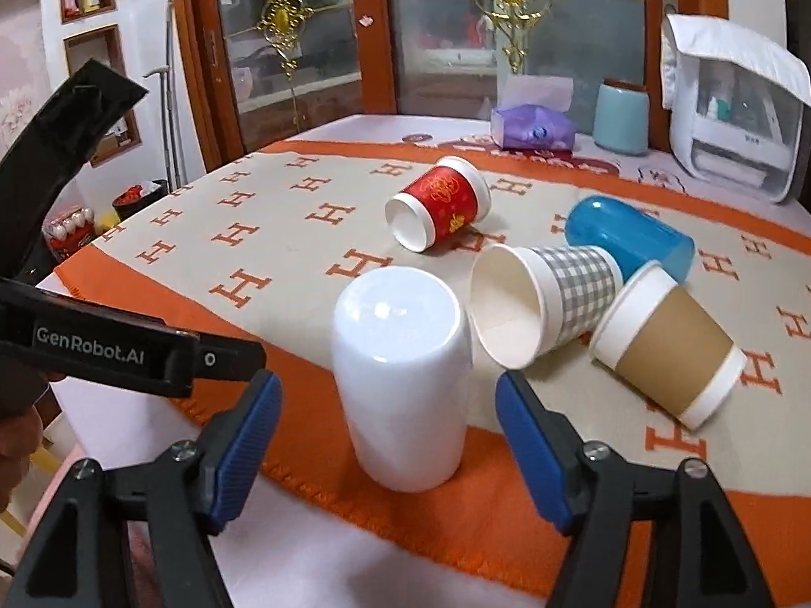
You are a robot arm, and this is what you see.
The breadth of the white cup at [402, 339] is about 4.7 cm.
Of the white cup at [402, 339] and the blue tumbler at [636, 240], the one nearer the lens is the white cup.
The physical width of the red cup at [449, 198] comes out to 5.7 cm.
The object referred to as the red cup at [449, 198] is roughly 9.5 cm long.
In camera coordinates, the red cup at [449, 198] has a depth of 31.0 cm.
